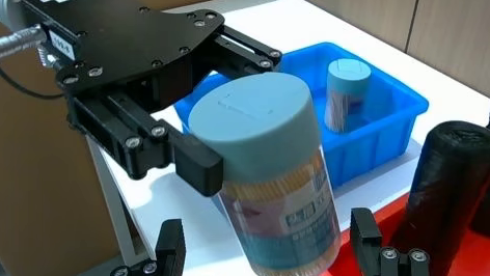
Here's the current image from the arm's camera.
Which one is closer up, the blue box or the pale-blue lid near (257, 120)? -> The pale-blue lid.
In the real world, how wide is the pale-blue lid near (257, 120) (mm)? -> 42 mm.
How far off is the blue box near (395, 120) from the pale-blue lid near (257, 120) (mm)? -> 311 mm.
